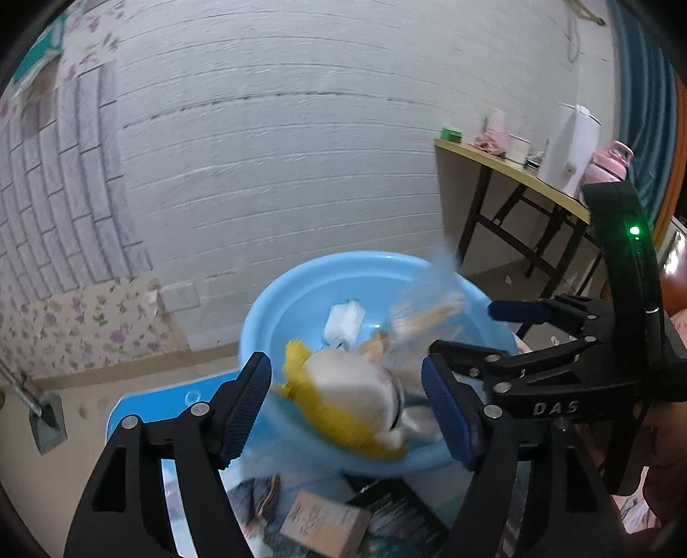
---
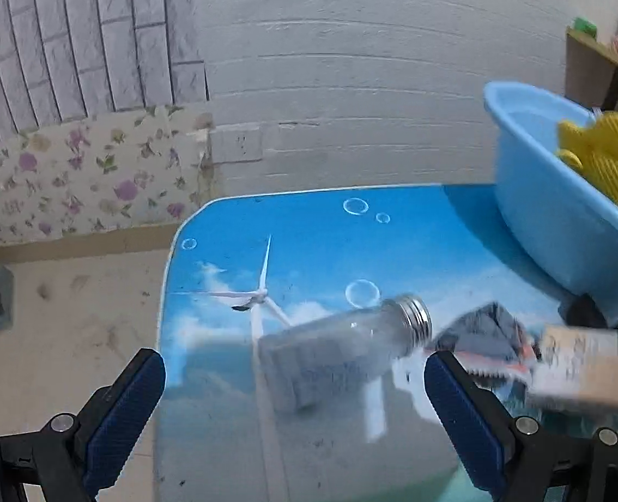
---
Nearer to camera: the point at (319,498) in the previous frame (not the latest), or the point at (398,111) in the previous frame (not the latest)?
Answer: point at (319,498) in the previous frame (not the latest)
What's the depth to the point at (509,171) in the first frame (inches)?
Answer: 20.1
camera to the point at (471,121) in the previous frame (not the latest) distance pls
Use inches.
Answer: 27.6
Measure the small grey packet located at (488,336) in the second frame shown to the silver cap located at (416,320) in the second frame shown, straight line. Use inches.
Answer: 1.6
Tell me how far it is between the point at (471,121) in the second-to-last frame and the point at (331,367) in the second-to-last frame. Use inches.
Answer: 36.8
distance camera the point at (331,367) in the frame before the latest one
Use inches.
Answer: 6.0
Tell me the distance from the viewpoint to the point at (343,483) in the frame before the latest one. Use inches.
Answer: 7.5
